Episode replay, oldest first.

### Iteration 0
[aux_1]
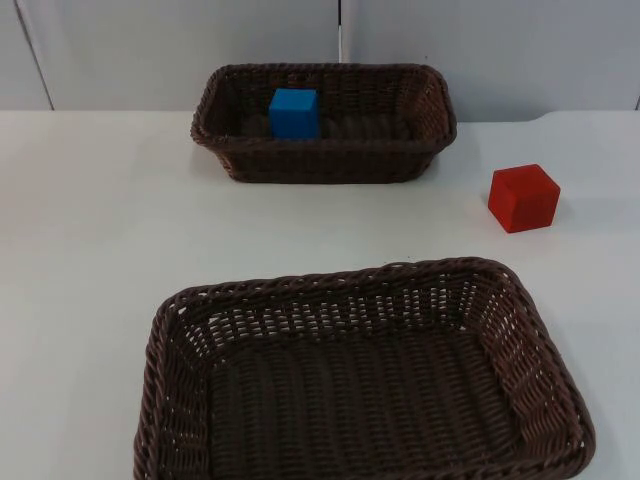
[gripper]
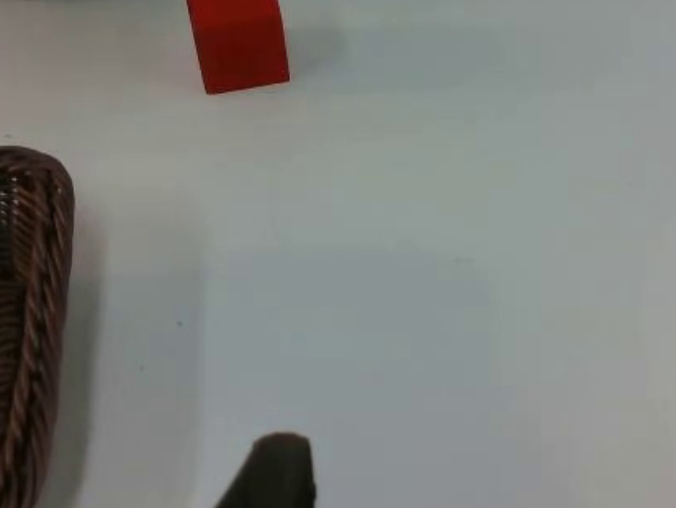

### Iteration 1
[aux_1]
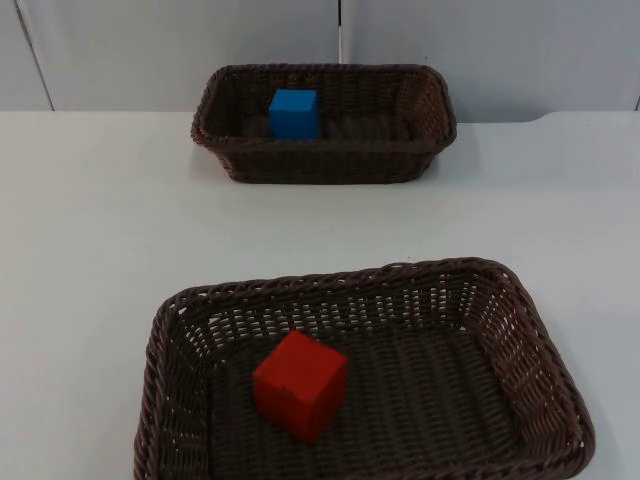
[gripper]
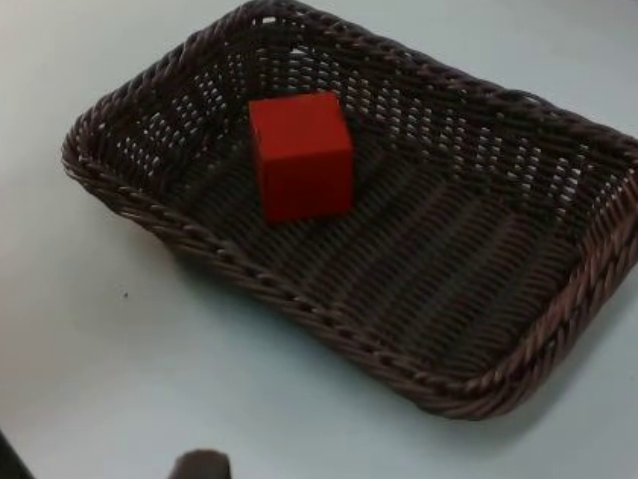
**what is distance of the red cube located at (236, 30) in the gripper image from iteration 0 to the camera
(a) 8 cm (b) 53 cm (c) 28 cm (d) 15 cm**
(b) 53 cm

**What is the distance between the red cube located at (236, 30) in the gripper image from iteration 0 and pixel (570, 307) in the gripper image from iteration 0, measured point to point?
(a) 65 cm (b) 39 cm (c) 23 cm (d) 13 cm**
(c) 23 cm

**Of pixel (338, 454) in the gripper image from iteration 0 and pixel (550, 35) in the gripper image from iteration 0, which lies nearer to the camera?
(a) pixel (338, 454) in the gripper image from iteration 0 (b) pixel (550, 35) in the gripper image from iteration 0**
(a) pixel (338, 454) in the gripper image from iteration 0

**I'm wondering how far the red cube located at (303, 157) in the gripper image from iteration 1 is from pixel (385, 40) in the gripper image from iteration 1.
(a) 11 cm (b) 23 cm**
(a) 11 cm

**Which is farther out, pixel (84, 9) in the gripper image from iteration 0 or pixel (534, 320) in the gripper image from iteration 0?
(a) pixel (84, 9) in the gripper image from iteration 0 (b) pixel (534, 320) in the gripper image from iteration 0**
(a) pixel (84, 9) in the gripper image from iteration 0

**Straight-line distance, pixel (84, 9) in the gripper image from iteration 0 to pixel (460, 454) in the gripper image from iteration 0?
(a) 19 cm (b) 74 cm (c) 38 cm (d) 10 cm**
(c) 38 cm

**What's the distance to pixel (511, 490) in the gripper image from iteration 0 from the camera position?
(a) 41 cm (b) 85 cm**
(a) 41 cm

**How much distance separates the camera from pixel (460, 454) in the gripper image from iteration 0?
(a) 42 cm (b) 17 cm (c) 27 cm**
(a) 42 cm

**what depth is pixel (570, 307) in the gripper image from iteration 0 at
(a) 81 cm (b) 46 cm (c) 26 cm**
(b) 46 cm

